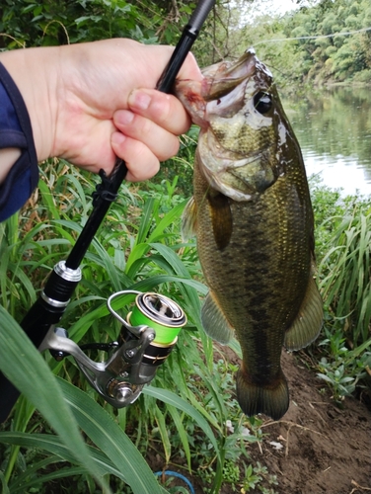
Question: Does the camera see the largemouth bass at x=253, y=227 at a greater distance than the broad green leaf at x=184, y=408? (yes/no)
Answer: No

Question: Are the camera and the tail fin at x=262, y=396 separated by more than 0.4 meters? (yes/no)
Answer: Yes

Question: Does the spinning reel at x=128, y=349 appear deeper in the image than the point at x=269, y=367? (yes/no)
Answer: No

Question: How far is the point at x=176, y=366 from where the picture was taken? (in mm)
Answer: Around 774 millimeters

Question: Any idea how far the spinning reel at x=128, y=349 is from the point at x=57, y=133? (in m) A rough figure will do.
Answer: Around 0.18 meters

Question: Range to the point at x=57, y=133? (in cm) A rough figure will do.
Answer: Around 58 centimeters

